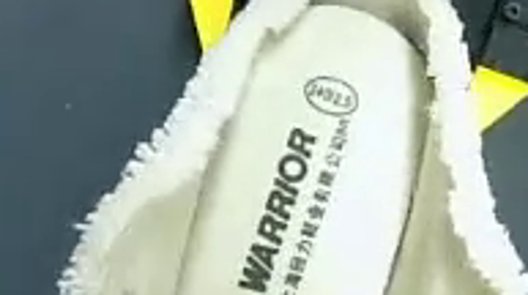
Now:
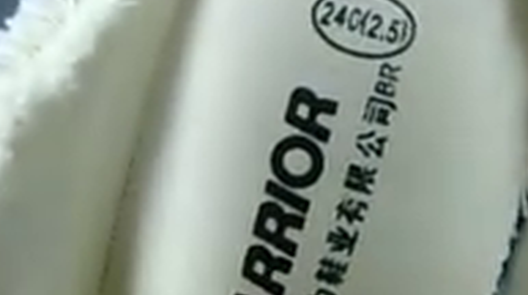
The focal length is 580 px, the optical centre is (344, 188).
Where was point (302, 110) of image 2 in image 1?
[297, 140]
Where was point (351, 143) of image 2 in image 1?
[322, 159]
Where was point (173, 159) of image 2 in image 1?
[230, 163]
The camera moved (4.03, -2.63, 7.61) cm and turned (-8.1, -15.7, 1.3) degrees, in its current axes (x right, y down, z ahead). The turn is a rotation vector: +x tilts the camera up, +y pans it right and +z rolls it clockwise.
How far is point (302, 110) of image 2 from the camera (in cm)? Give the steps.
Same point in image 1: (297, 140)
Lens distortion: small
With the camera's turn undone = (297, 140) rotated by (8.1, 15.7, -1.3) degrees = (456, 53)
Parallax in x = 456 − 302 = 154 px
Pixels from centre = 456 − 344 = 112 px
Depth = (focal length × move right − pixels from centre × move ahead) / parallax = (580 × 4.03 − 112 × 7.61) / 154 = (2337.4 − 852.32) / 154 = 1485.08 / 154 = 9.6 cm
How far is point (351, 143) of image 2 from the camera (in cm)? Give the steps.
Same point in image 1: (322, 159)
Lens distortion: small
With the camera's turn undone = (322, 159) rotated by (8.1, 15.7, -1.3) degrees = (483, 72)
Parallax in x = 483 − 351 = 132 px
Pixels from centre = 483 − 344 = 139 px
Depth = (focal length × move right − pixels from centre × move ahead) / parallax = (580 × 4.03 − 139 × 7.61) / 132 = (2337.4 − 1057.79) / 132 = 1279.61 / 132 = 9.7 cm
